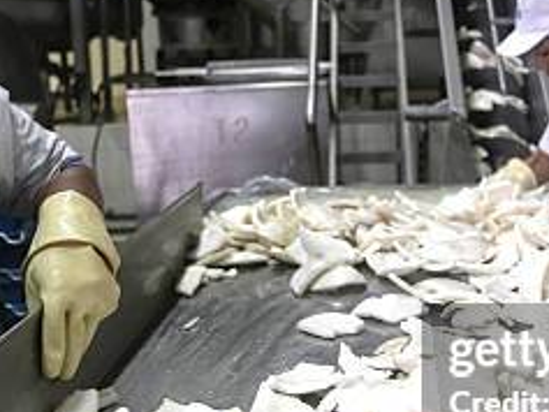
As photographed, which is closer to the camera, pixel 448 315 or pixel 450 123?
pixel 448 315

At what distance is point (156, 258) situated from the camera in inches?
67.0

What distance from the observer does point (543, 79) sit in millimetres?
3225

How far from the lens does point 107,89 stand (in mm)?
5030

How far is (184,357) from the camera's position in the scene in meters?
1.43

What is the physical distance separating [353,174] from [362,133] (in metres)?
0.19

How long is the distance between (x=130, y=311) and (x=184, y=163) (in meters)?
1.91

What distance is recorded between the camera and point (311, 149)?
120 inches

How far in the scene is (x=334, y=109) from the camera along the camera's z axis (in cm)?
329

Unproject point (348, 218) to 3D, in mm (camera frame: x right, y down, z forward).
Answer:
(182, 31, 2017)

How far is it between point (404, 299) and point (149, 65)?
634cm

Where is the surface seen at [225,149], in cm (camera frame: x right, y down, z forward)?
(-20, -23, 337)

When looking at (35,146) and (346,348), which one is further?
(35,146)

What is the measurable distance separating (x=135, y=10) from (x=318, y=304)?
4.62 meters

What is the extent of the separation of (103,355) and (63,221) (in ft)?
0.78

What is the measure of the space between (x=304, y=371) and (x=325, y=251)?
51 cm

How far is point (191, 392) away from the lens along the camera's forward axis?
1.30m

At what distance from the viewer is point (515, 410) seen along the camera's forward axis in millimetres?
1047

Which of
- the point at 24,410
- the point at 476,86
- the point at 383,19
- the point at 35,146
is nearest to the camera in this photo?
the point at 24,410

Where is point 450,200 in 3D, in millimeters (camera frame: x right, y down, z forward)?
(460, -15, 2148)

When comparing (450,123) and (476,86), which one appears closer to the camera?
(450,123)

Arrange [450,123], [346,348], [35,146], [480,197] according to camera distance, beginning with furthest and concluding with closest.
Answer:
[450,123] > [480,197] > [35,146] > [346,348]

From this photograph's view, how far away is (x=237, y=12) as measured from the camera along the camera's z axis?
18.7ft
